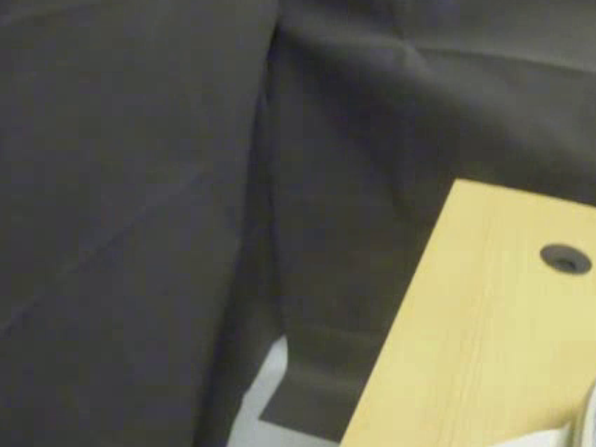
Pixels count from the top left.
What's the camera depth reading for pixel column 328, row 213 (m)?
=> 0.965
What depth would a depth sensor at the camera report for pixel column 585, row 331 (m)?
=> 0.317
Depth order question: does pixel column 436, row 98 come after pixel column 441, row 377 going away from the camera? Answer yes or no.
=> Yes.
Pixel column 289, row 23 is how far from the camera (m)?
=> 0.832
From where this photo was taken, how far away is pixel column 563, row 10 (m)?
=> 0.580
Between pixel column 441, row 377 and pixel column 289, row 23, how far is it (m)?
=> 0.820
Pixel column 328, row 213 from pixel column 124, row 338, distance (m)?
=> 0.535
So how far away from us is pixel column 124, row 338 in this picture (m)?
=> 0.584
